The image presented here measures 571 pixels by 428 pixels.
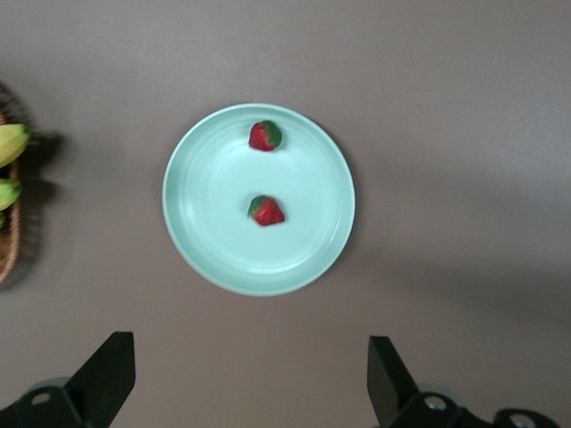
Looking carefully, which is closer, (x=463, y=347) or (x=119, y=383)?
(x=119, y=383)

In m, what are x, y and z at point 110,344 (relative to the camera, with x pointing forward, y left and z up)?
(0.135, 0.060, -0.045)

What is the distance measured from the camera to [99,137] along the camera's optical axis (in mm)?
434

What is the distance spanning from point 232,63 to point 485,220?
0.991ft

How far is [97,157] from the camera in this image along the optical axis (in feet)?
1.441

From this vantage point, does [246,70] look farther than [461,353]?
No

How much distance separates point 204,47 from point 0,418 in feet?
1.212

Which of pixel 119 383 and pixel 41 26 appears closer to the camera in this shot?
pixel 119 383

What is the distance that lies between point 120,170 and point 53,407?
37.6cm

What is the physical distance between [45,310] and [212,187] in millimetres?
283

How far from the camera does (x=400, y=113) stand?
390 millimetres

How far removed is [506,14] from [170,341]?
1.632 ft

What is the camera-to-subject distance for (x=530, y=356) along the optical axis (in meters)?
0.435

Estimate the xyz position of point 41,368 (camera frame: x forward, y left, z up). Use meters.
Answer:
(0.522, 0.326, -0.206)

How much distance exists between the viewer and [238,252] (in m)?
0.440

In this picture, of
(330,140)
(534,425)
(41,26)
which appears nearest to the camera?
(534,425)

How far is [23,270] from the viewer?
488mm

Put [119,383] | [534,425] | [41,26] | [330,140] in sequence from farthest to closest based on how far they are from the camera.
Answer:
1. [41,26]
2. [330,140]
3. [119,383]
4. [534,425]

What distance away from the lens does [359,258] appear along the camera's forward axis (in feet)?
1.416

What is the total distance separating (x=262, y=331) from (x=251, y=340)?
19 mm

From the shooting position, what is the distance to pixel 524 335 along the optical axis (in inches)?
16.92

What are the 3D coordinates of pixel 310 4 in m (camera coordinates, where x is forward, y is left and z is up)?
(0.376, -0.023, 0.201)

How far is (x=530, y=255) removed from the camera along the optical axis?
1.341 feet
